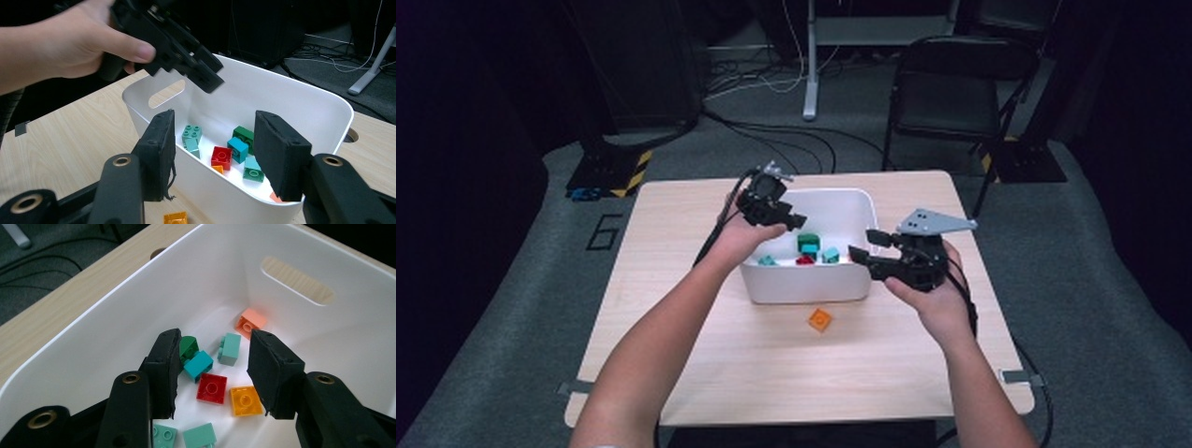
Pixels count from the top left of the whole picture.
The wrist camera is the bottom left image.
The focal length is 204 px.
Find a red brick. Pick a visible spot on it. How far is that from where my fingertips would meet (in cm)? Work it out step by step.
Where the fingertips would meet: at (215, 349), depth ≈ 11.4 cm
Red brick: at (211, 388), depth ≈ 23.8 cm
Forward = object depth - fingertip depth = 23.8 - 11.4 = 12.4 cm
Right of the fingertips ≈ 0.6 cm
Down from the fingertips ≈ 5.4 cm
Distance = √(forward² + right² + down²) = √(12.4² + 0.6² + 5.4²) = 13.5 cm
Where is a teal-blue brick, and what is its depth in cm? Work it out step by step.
Pixel: (198, 365)
Opposite edges: (188, 374), (210, 355)
Size in pixels = √((210 - 188)² + (374 - 355)²) = 29 px
Real size ≈ 3.4 cm
Distance = focal length × real size / size in pixels = 204 × 3.4 / 29 = 23.9 cm
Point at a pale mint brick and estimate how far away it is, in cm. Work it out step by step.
Pixel: (229, 348)
Opposite edges: (226, 364), (231, 333)
Size in pixels = √((231 - 226)² + (364 - 333)²) = 31 px
Real size ≈ 4.0 cm
Distance = focal length × real size / size in pixels = 204 × 4.0 / 31 = 26.3 cm
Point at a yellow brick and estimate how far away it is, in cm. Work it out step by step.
Pixel: (246, 401)
Opposite edges: (244, 386), (248, 415)
Size in pixels = √((248 - 244)² + (415 - 386)²) = 29 px
Real size ≈ 3.1 cm
Distance = focal length × real size / size in pixels = 204 × 3.1 / 29 = 21.8 cm
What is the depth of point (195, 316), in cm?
28.1
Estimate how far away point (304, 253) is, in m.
0.186
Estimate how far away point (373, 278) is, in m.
0.162
